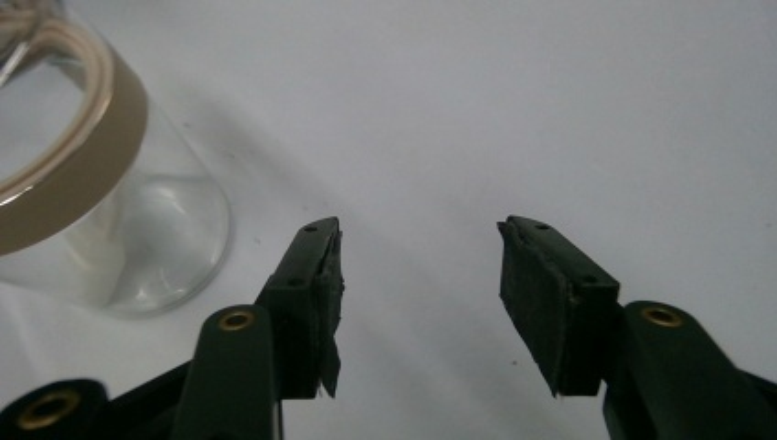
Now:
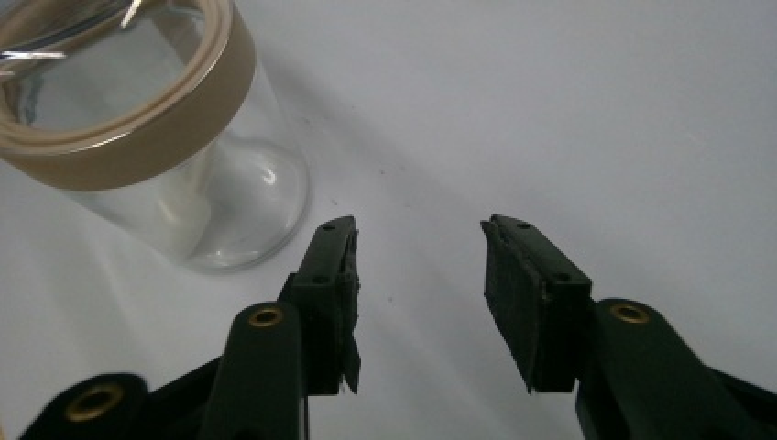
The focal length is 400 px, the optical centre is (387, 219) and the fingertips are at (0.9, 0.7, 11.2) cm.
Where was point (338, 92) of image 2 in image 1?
[262, 125]
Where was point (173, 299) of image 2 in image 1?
[92, 348]
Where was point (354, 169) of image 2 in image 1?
[277, 205]
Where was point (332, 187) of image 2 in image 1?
[256, 224]
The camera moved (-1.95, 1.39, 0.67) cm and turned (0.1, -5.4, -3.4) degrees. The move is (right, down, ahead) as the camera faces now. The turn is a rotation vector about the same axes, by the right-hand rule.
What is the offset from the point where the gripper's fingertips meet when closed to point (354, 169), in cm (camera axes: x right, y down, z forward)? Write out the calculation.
Match in image 1: (277, 205)
Lens distortion: small
Without the rotation = (277, 205) rotated by (-0.1, 5.4, 3.4) degrees = (318, 201)
Shift in x = 318 − 354 = -36 px
Pixels from centre = 318 − 387 = -69 px
Depth = (focal length × move right − pixels from centre × move ahead) / shift = (400 × (-1.95) − (-69) × 0.67) / (-36) = (-780 − (-46.23)) / (-36) = -733.77 / (-36) = 20.4 cm
Right of the camera = (x − centre x) × depth / focal length = (354 − 387) × 20.4 / 400 = -1.7 cm
Down from the camera = (y − centre y) × depth / focal length = (169 − 219) × 20.4 / 400 = -2.5 cm
From the fingertips = (right, down, depth) − fingertips = (-1.7, -2.5, 20.4) − (0.9, 0.7, 11.2) = (-2.6, -3.2, 9.2) cm
Between the fingers? no
